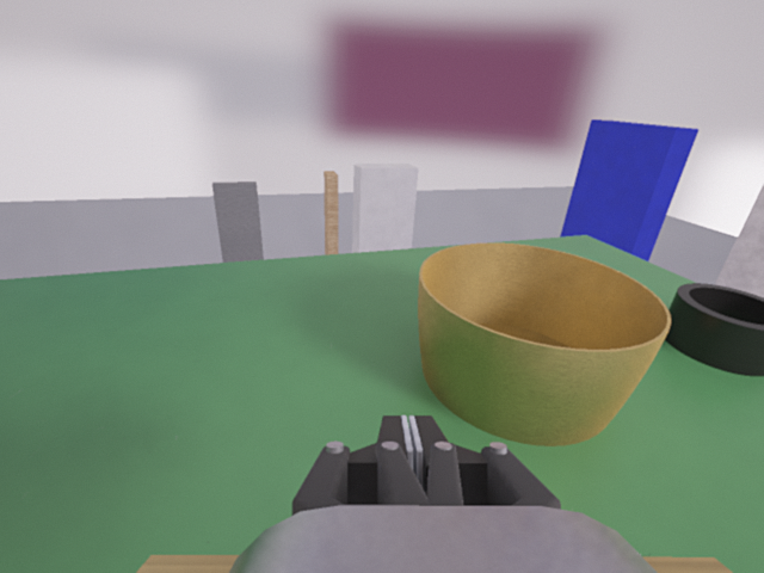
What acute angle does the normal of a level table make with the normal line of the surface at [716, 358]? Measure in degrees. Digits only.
90
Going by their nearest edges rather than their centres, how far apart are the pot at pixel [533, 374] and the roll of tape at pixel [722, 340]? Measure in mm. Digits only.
97
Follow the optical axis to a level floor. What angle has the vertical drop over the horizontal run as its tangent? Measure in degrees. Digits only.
26
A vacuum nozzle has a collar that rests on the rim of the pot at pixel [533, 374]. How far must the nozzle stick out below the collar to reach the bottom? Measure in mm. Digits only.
85
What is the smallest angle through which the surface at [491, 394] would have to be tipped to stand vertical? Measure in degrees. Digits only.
7
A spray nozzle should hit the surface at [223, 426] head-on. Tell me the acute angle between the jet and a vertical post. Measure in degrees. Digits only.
0
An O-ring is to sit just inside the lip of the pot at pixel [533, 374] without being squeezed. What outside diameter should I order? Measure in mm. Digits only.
175
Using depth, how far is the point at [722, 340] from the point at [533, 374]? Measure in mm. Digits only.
246
